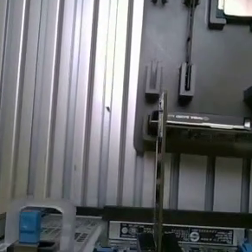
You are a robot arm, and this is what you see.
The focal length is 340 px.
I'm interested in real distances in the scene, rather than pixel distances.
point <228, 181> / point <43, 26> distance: 27 centimetres
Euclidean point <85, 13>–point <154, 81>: 12 centimetres
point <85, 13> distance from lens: 40 centimetres
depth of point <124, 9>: 40 centimetres
